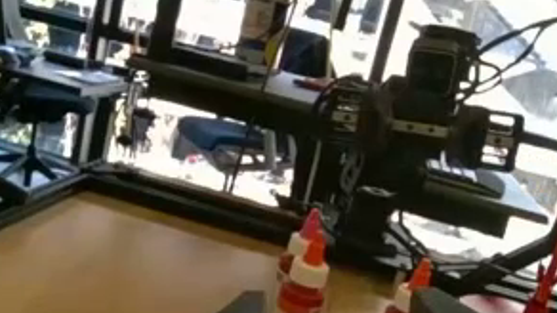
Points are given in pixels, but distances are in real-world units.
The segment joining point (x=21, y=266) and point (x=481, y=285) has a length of 51 centimeters.
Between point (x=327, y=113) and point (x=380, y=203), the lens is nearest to point (x=327, y=113).
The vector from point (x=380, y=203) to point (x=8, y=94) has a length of 208 centimeters.
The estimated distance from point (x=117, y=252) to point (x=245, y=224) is 21 centimeters.
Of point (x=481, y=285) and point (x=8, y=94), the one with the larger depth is point (x=8, y=94).
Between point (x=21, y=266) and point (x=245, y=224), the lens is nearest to point (x=21, y=266).
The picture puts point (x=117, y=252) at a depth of 64 centimeters.
